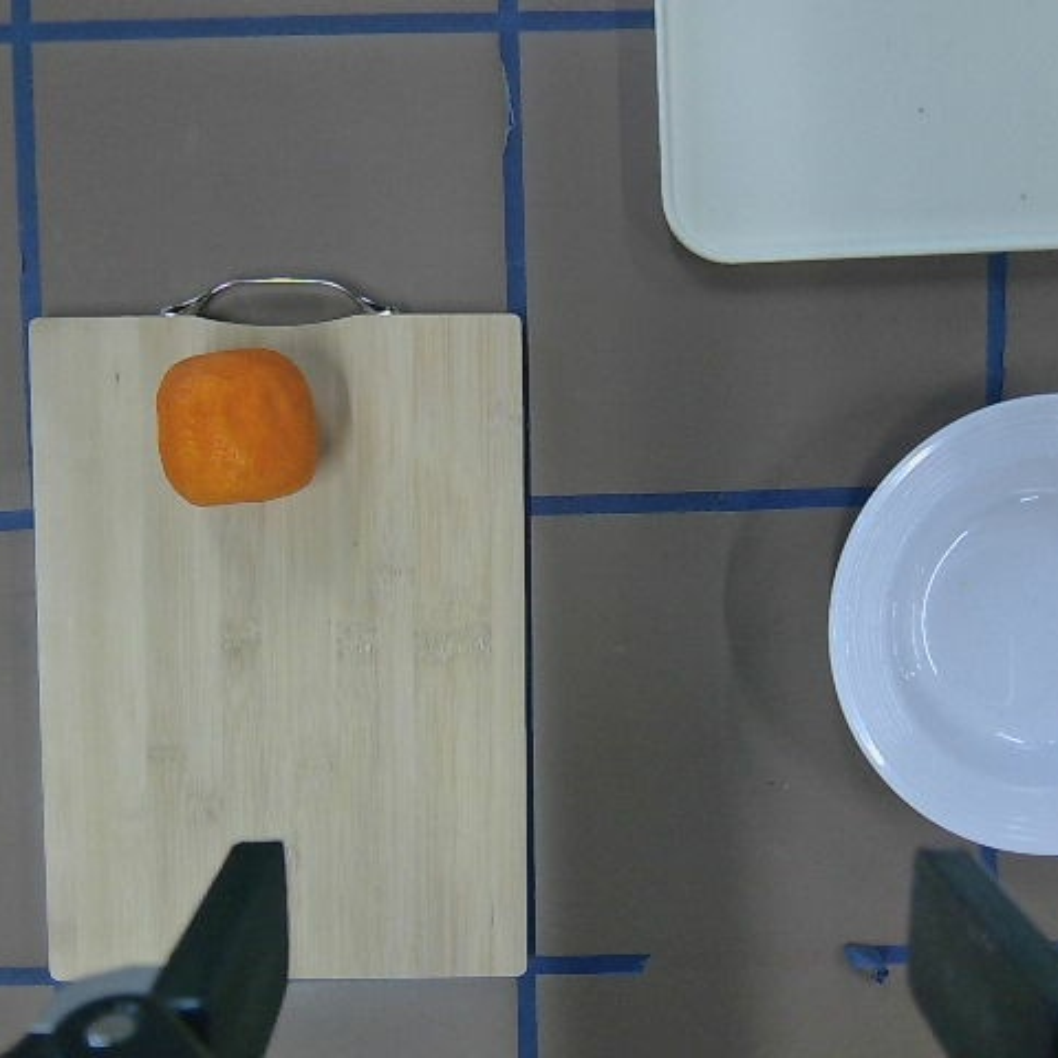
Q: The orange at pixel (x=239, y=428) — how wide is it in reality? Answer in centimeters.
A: Approximately 6.6 centimeters
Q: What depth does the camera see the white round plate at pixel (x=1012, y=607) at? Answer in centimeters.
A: Approximately 51.7 centimeters
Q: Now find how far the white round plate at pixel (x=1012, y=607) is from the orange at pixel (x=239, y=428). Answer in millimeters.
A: Approximately 388 millimeters
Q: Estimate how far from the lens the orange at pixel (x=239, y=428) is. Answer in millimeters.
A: Approximately 432 millimeters
